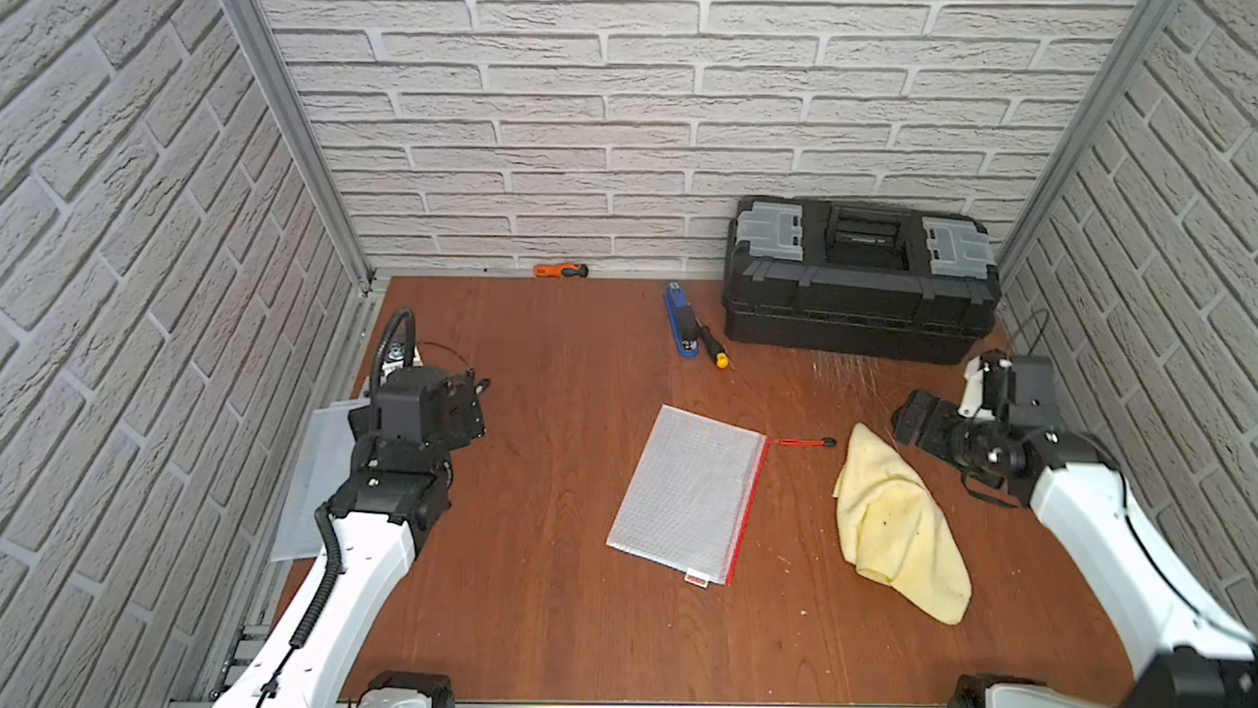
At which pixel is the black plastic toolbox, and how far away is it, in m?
(848, 284), 0.996 m
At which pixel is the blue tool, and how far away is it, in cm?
(686, 329), 108.9 cm
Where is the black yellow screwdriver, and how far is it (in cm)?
(712, 345), 111.4 cm
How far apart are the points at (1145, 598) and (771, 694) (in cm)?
46.2
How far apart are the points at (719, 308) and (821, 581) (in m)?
0.432
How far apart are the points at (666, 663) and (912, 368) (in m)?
0.614
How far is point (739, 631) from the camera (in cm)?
84.0
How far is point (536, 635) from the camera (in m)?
0.838
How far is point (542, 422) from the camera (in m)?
1.032
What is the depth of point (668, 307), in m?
1.174
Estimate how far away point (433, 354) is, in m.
1.124
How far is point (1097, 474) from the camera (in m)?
0.563
